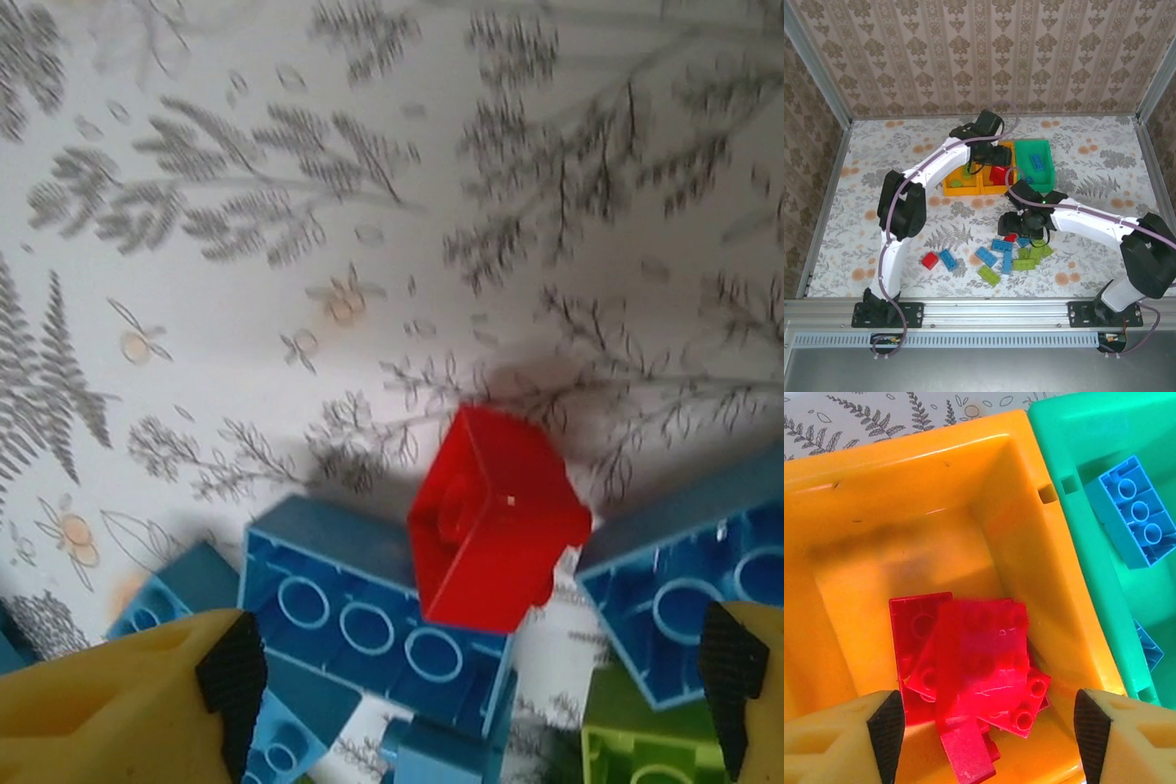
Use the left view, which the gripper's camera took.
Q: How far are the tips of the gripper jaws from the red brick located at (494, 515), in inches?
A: 0.9
